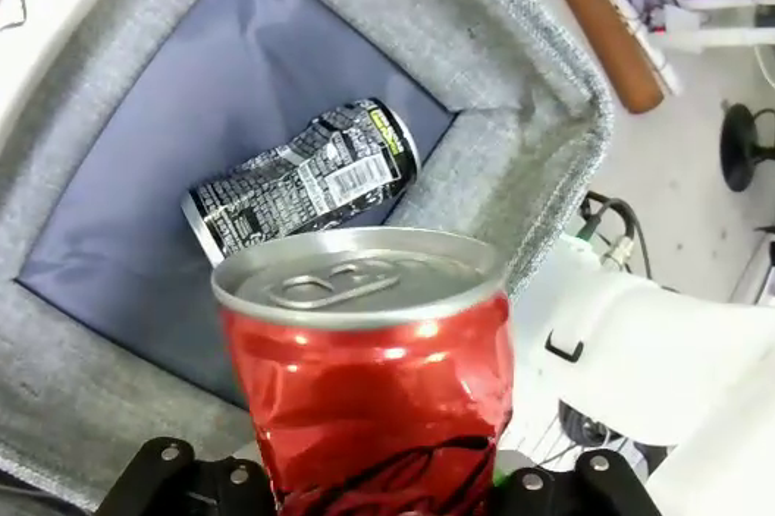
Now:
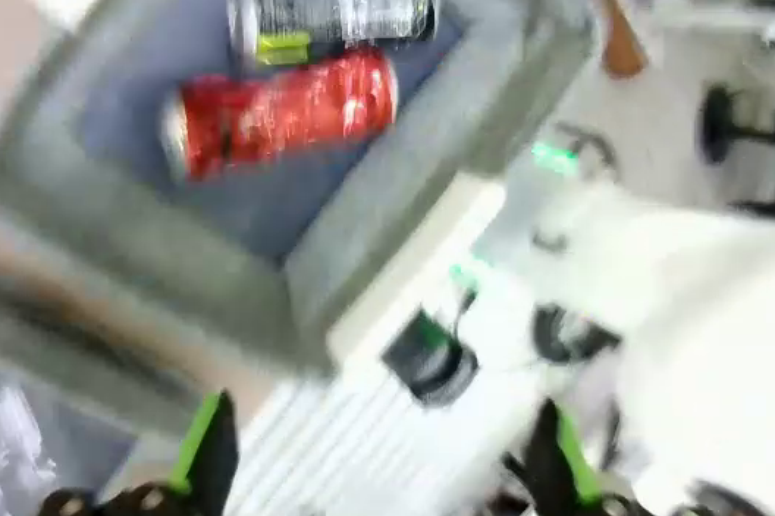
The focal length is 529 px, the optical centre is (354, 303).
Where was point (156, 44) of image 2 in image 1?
[91, 179]
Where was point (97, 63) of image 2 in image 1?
[27, 209]
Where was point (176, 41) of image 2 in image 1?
[114, 173]
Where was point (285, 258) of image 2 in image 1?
hidden
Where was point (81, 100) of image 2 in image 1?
[15, 252]
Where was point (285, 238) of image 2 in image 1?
hidden
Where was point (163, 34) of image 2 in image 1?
[97, 167]
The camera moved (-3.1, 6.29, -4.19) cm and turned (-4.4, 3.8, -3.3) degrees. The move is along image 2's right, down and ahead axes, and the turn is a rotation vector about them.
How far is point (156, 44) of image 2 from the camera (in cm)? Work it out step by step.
In image 1: (91, 179)
Lens distortion: too large to triangulate
Depth ≈ 27.6 cm
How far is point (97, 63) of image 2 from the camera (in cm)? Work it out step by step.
In image 1: (27, 209)
Lens distortion: too large to triangulate
Depth ≈ 26.1 cm
